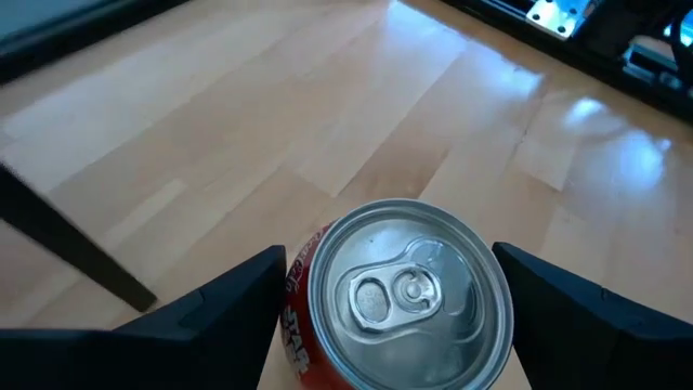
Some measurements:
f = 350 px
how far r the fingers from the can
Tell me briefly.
Something like 2.8 cm.

